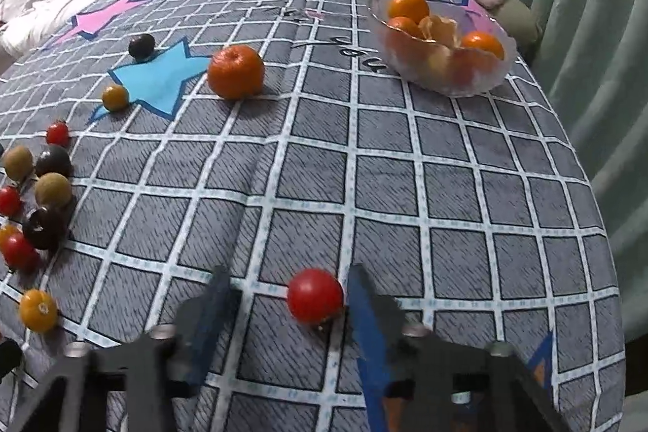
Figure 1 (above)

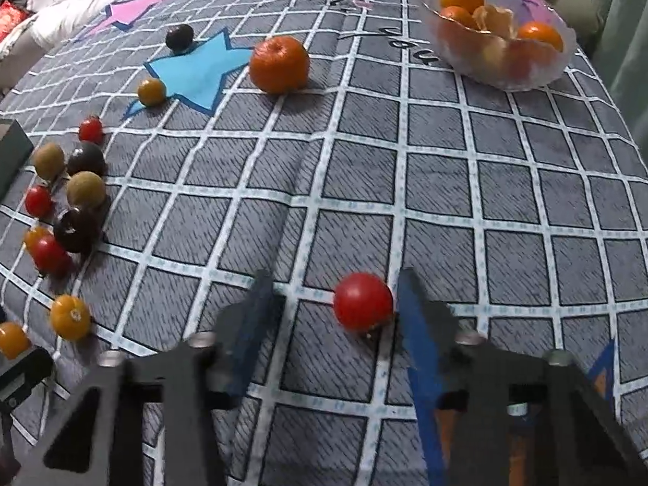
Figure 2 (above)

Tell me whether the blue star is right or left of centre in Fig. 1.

left

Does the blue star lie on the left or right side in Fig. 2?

left

